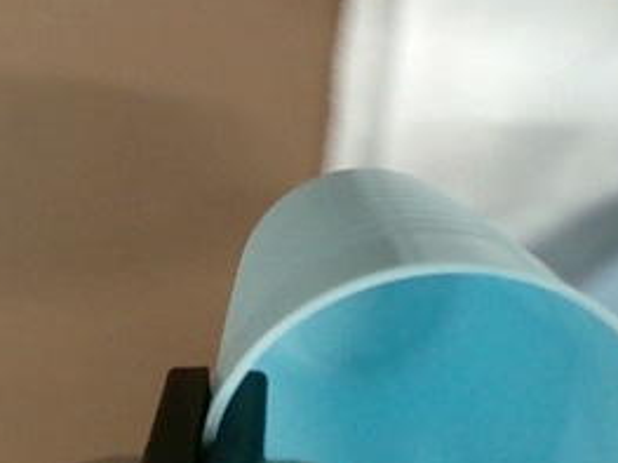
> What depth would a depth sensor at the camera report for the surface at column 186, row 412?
5.8 in
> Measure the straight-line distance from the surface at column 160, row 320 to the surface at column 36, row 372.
1.8 in
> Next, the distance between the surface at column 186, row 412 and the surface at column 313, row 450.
2.2 in
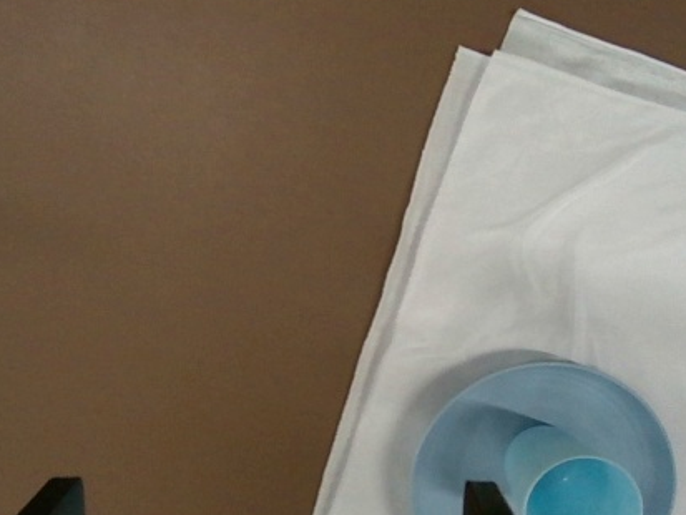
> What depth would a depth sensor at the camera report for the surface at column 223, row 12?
17.8 in
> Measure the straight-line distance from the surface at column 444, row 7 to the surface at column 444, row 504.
14.4 in
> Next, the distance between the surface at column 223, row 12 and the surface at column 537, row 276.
11.6 in
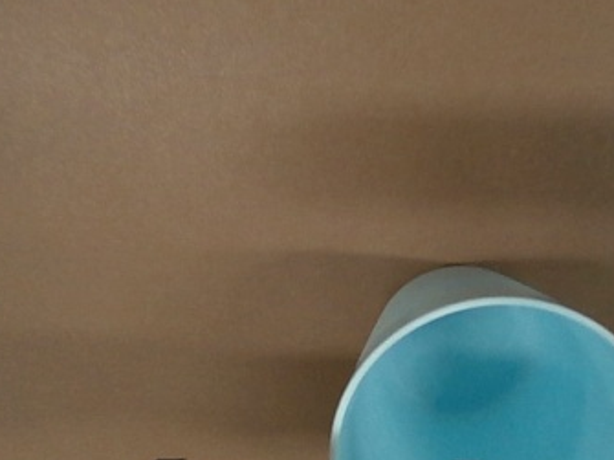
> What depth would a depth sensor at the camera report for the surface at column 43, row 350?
9.8 in
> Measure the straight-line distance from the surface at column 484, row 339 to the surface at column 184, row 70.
5.2 in
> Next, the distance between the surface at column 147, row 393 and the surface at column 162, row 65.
4.3 in
